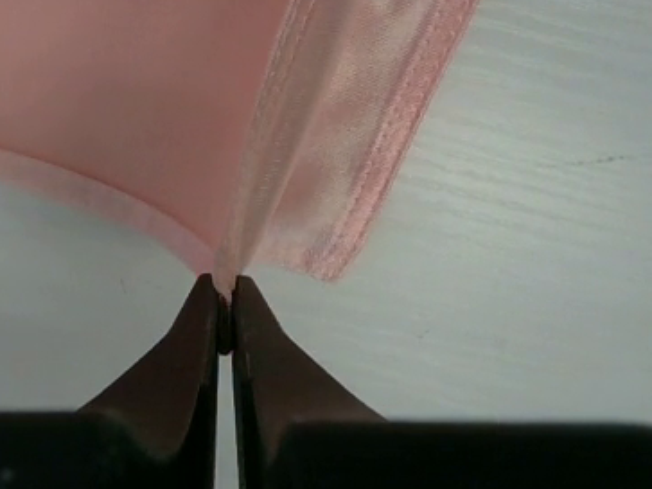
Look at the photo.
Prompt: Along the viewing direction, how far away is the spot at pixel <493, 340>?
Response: 19.2 centimeters

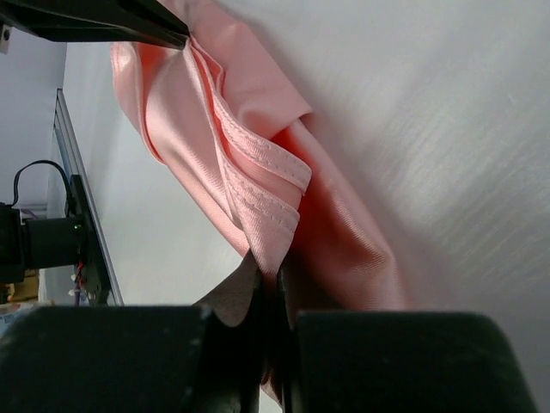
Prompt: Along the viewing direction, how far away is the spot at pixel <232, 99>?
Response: 14.7 centimeters

